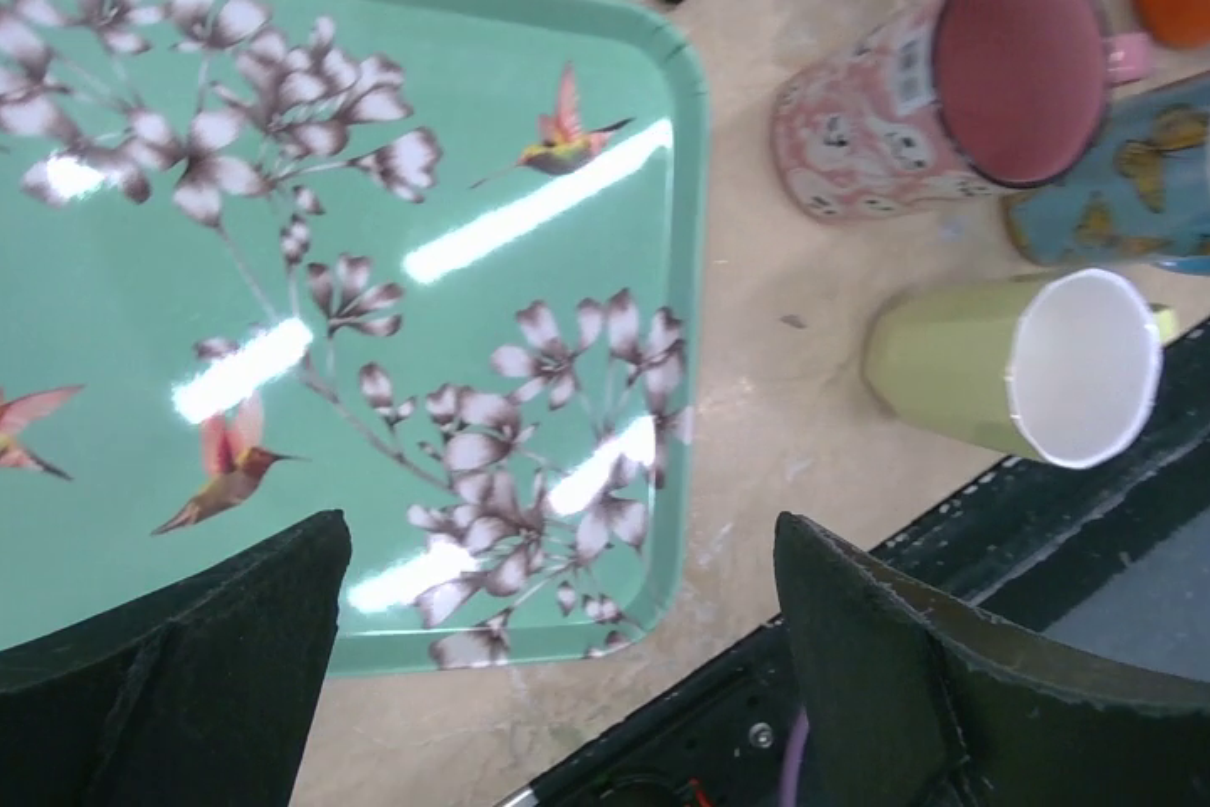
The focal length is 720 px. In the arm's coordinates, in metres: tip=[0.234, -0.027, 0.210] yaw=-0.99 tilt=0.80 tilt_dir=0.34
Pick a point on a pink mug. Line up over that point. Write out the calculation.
Pink mug: pixel (957, 110)
Where the gripper would land: (478, 430)
Error right in the picture ≈ 0.165 m
Error up in the picture ≈ 0.126 m
Picture right, in the arm's axes = (cos(yaw), sin(yaw)) = (cos(-0.99), sin(-0.99)) = (0.549, -0.836)
Picture up, in the arm's axes = (-sin(yaw), cos(yaw)) = (0.836, 0.549)
Move = error right × picture right + error up × picture up = 0.165 × (0.549, -0.836) + 0.126 × (0.836, 0.549) = (0.196, -0.069) m
Goal = tip + move = (0.234, -0.027) + (0.196, -0.069) = (0.430, -0.096) m
Length of the move = √(0.196² + (-0.069)²) = 0.208 m
Lined up to begin with (within 0.02 m)? 0.208 ≥ 0.02, so no
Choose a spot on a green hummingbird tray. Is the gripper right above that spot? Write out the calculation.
Green hummingbird tray: pixel (288, 236)
Where the gripper would land: (478, 430)
Error right in the picture ≈ -0.080 m
Error up in the picture ≈ 0.085 m
Picture right, in the arm's axes = (cos(yaw), sin(yaw)) = (cos(-0.99), sin(-0.99)) = (0.549, -0.836)
Picture up, in the arm's axes = (-sin(yaw), cos(yaw)) = (0.836, 0.549)
Move = error right × picture right + error up × picture up = -0.080 × (0.549, -0.836) + 0.085 × (0.836, 0.549) = (0.027, 0.114) m
Goal = tip + move = (0.234, -0.027) + (0.027, 0.114) = (0.261, 0.087) m
Length of the move = √(0.027² + 0.114²) = 0.117 m
Lined up (within 0.02 m)? 0.117 ≥ 0.02, so no
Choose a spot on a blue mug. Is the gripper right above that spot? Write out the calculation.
Blue mug: pixel (1178, 194)
Where the gripper would land: (478, 430)
Error right in the picture ≈ 0.303 m
Error up in the picture ≈ 0.108 m
Picture right, in the arm's axes = (cos(yaw), sin(yaw)) = (cos(-0.99), sin(-0.99)) = (0.549, -0.836)
Picture up, in the arm's axes = (-sin(yaw), cos(yaw)) = (0.836, 0.549)
Move = error right × picture right + error up × picture up = 0.303 × (0.549, -0.836) + 0.108 × (0.836, 0.549) = (0.257, -0.194) m
Goal = tip + move = (0.234, -0.027) + (0.257, -0.194) = (0.491, -0.221) m
Length of the move = √(0.257² + (-0.194)²) = 0.322 m
Lined up (within 0.02 m)? 0.322 ≥ 0.02, so no
